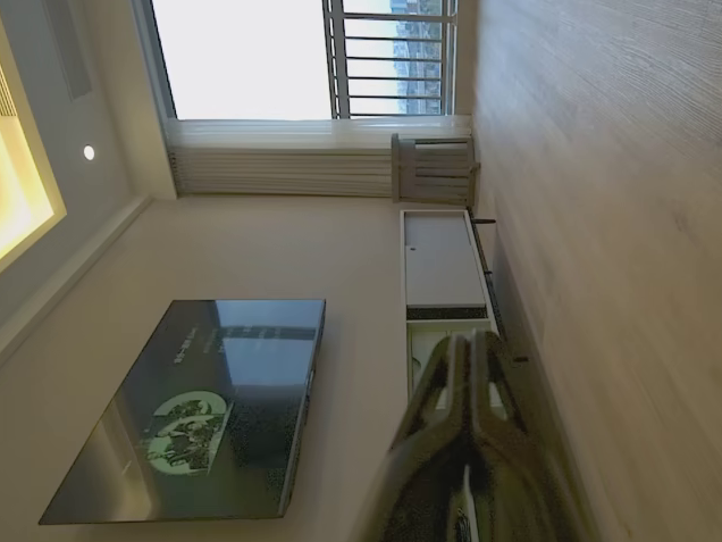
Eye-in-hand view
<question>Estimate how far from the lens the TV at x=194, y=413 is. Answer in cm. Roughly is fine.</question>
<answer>roughly 233 cm</answer>
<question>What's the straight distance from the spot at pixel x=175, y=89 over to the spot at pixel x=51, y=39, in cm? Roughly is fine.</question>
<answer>roughly 98 cm</answer>
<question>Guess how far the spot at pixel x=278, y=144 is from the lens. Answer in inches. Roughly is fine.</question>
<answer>roughly 161 in</answer>
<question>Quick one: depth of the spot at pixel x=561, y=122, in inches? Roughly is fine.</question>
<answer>roughly 67 in</answer>
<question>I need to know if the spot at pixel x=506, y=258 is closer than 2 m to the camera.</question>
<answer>no</answer>
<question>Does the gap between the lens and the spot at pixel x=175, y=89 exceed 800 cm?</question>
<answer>no</answer>
